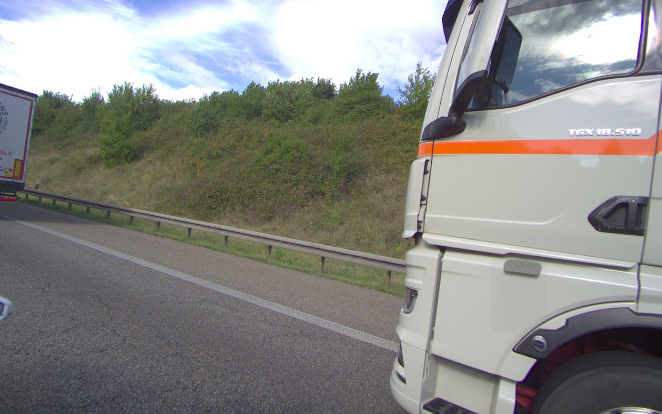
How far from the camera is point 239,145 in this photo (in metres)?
26.0

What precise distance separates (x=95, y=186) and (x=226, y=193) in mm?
15570

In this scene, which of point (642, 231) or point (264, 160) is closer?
point (642, 231)

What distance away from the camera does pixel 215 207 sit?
56.2 ft

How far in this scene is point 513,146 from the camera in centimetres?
201

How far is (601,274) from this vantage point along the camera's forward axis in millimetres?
1781

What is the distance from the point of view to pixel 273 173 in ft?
59.2

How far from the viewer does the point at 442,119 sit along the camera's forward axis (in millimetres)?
2289

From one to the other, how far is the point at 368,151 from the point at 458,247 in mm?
18128

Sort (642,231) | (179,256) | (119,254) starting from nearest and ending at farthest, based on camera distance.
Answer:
(642,231) → (119,254) → (179,256)

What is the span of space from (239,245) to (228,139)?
14.7 metres

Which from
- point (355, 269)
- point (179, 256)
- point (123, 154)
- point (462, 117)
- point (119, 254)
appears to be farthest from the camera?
point (123, 154)

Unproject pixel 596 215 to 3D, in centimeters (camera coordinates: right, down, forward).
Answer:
(139, 0, 179)

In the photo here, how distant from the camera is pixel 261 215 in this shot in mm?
15806

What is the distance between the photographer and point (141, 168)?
2819 centimetres

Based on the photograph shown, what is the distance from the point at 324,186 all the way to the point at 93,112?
53.1 meters

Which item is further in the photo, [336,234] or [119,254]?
[336,234]

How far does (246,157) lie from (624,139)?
74.6 ft

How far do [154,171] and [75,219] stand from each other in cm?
1318

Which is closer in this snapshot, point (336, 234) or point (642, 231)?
point (642, 231)

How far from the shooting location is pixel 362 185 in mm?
17080

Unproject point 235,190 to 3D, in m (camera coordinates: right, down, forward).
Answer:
(-4.84, -1.21, 17.01)

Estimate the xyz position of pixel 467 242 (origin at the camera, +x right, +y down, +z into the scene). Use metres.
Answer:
(0.84, 0.15, 2.12)
